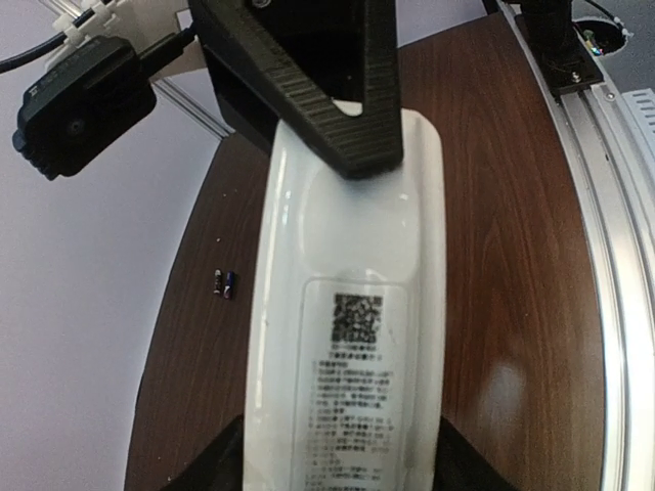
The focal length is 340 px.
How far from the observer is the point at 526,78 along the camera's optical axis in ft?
1.13

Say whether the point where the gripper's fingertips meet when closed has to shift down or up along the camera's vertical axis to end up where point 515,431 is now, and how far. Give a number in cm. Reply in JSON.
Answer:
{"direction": "down", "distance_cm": 8.0}

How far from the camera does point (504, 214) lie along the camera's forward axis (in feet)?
0.98

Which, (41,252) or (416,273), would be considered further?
(41,252)

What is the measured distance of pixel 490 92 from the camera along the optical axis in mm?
369

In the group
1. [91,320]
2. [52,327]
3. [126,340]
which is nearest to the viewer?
[52,327]

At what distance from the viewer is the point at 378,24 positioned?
85 millimetres

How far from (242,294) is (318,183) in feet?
1.40

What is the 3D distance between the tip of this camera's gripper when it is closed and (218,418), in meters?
0.38

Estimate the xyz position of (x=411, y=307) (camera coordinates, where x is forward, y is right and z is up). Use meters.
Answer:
(0.074, 0.017, -0.011)

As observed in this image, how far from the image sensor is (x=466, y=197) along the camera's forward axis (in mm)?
332

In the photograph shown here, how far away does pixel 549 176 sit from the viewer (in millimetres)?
284

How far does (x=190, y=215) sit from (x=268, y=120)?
679 mm

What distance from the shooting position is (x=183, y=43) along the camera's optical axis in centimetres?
10.5

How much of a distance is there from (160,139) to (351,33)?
0.79 meters

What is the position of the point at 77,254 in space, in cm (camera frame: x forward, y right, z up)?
(54.1, -50.3, 0.3)

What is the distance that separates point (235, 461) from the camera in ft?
0.24

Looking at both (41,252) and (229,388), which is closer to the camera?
(229,388)

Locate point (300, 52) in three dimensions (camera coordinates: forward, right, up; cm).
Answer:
(10.3, -1.2, 6.9)

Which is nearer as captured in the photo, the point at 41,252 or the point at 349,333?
the point at 349,333

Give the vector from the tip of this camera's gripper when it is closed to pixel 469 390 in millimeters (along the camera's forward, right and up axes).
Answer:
(159, 107, -56)

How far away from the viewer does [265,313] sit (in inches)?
2.94

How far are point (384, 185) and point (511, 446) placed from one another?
240mm

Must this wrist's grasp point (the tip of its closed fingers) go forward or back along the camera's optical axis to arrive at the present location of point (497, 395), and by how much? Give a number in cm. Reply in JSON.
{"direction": "forward", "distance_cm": 14.3}

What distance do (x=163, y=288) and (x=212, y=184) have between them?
0.25 meters

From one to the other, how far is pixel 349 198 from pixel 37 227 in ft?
2.27

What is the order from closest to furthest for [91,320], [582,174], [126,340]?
[582,174] < [91,320] < [126,340]
